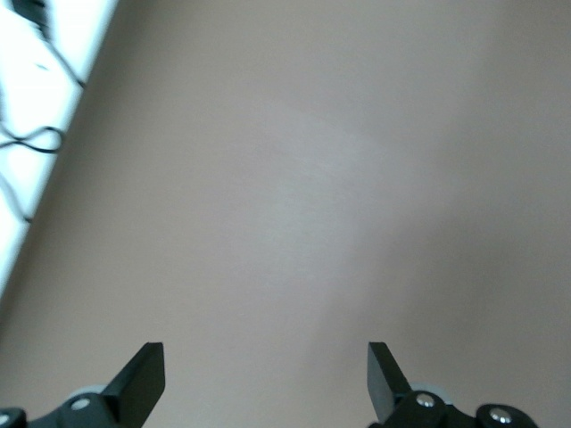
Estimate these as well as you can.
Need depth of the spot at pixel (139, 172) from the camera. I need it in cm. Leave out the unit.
46.1

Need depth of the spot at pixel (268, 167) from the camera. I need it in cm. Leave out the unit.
42.9

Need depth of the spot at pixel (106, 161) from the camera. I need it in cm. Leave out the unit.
47.0

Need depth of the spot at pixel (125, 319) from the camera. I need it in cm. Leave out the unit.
46.4

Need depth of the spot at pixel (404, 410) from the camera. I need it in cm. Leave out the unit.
10.0

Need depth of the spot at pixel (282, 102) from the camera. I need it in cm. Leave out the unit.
42.6

